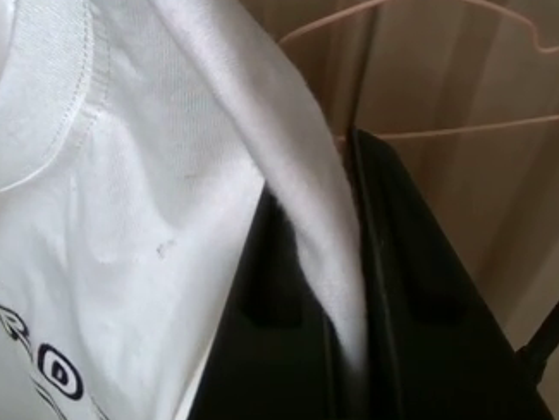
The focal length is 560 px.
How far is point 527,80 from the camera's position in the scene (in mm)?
738

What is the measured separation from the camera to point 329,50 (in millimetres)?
938

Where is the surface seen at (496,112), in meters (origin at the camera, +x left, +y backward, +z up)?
(-0.319, -0.801, 0.143)

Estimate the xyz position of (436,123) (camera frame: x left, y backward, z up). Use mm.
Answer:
(-253, -886, 141)

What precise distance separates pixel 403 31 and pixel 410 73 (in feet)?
0.223

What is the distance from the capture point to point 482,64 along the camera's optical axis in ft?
2.533

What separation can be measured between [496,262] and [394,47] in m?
0.406

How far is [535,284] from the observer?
916 mm

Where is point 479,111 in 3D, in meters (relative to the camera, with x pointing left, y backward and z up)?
(-0.300, -0.820, 0.149)

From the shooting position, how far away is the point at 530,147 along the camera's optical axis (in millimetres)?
789

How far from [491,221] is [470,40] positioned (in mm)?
308

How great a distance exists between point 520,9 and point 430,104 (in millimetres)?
214

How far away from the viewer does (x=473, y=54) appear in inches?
30.38

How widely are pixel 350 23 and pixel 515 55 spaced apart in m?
0.270

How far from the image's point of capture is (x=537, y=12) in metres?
0.678

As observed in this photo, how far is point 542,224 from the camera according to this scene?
845 millimetres

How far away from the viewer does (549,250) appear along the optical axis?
33.88 inches
